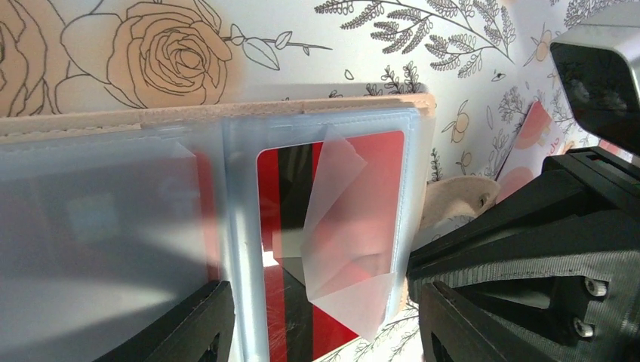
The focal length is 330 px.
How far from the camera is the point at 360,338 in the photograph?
0.507ft

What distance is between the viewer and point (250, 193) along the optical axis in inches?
3.80

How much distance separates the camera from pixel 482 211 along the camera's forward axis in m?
0.18

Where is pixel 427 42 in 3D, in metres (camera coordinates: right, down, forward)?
(0.039, -0.051, 0.121)

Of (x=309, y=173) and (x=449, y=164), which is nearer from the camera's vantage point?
(x=309, y=173)

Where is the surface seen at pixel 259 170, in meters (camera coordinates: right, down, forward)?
(-0.018, -0.003, 0.095)

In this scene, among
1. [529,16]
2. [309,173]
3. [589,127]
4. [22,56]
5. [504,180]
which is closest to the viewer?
[22,56]

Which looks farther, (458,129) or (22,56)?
(458,129)

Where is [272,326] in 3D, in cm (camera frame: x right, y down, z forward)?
(-1.7, 5.2, 11.6)

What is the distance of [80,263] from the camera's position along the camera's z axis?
0.08 metres

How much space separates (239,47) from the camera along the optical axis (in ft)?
0.28

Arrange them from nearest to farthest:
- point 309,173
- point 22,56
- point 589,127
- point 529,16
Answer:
point 22,56, point 309,173, point 589,127, point 529,16

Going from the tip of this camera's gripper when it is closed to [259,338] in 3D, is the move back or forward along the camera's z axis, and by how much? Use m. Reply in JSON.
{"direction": "forward", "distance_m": 0.019}

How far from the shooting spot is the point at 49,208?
71 mm

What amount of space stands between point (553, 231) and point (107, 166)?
0.14 m

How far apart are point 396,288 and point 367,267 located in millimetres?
27

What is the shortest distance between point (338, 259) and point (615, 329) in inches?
3.94

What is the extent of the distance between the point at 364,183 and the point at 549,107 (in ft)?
0.47

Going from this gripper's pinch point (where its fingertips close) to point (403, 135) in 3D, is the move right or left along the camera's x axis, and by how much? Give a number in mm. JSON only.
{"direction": "right", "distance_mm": 28}

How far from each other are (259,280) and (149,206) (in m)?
0.04

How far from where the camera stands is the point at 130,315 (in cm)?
8.9

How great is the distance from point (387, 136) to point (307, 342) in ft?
0.28

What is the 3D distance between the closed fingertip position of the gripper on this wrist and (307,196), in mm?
32

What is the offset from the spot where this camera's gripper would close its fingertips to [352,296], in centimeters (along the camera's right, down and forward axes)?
(1.1, 1.3, 3.7)

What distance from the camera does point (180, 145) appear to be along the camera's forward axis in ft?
0.27

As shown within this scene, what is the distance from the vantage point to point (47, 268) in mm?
75

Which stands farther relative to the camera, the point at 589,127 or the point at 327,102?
the point at 589,127
